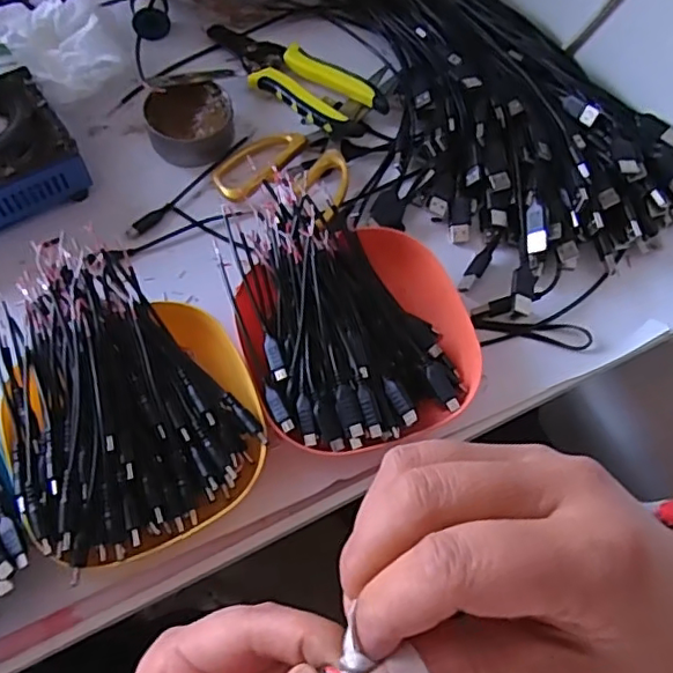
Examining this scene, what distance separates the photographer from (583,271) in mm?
451

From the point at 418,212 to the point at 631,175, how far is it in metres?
0.145

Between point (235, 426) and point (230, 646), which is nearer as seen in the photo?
point (230, 646)

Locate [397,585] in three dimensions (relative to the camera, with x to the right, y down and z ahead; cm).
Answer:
(1.5, 6.3, 16.4)

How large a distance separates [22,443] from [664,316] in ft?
1.337

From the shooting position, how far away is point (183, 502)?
0.346 meters

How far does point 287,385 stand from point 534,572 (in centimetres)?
23.3

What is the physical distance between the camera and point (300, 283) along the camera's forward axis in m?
0.388

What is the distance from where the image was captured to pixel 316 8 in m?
0.545

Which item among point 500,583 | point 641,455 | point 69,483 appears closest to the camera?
point 500,583

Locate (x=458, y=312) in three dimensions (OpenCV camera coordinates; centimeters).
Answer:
(7.6, -1.5, 40.0)

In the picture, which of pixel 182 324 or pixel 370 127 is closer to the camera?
pixel 182 324

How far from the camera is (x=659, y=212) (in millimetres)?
458

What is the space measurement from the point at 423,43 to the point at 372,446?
0.335 meters

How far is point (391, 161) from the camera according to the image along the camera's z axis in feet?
1.564

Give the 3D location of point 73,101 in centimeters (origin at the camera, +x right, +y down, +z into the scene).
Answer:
(-19.7, -17.6, 48.3)

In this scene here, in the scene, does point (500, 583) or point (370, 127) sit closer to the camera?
point (500, 583)

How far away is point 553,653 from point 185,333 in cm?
27.6

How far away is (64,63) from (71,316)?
236mm

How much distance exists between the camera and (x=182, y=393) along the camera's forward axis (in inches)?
14.29

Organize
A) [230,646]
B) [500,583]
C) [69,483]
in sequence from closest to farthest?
[500,583]
[230,646]
[69,483]

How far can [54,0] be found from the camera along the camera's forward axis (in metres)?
0.478

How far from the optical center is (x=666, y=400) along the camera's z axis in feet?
1.930
